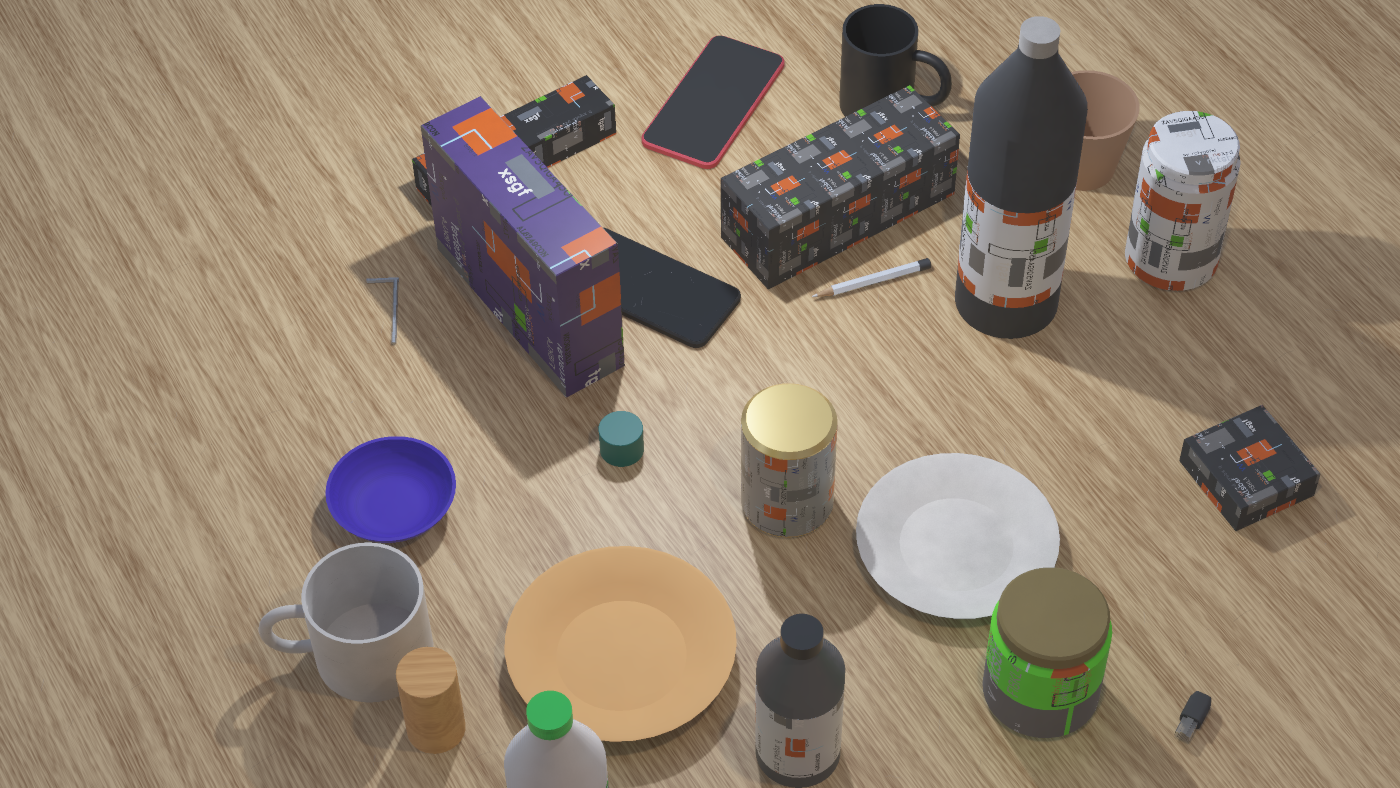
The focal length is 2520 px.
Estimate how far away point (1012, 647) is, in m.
1.805
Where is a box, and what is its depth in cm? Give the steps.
Pixel: (1249, 467)
Opposite edges: (1216, 425), (1283, 509)
Apparent size = √((1283 - 1216)² + (509 - 425)²) = 107 px
True size ≈ 8.6 cm
Distance = focal length · true size / apparent size = 2520 · 8.6 / 107 = 202.5 cm
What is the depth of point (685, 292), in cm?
214.1
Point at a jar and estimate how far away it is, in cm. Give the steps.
Pixel: (1182, 200)
Opposite edges: (1165, 289), (1200, 112)
Apparent size = √((1200 - 1165)² + (289 - 112)²) = 180 px
True size ≈ 15.7 cm
Distance = focal length · true size / apparent size = 2520 · 15.7 / 180 = 219.8 cm
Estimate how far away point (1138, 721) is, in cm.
188.1
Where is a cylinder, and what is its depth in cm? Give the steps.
Pixel: (431, 700)
Opposite edges: (402, 705), (460, 694)
Apparent size = √((460 - 402)² + (705 - 694)²) = 59 px
True size ≈ 4.2 cm
Distance = focal length · true size / apparent size = 2520 · 4.2 / 59 = 179.4 cm
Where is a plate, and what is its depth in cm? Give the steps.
Pixel: (623, 640)
Opposite edges: (524, 592), (720, 688)
Apparent size = √((720 - 524)² + (688 - 592)²) = 218 px
True size ≈ 17.2 cm
Distance = focal length · true size / apparent size = 2520 · 17.2 / 218 = 198.8 cm
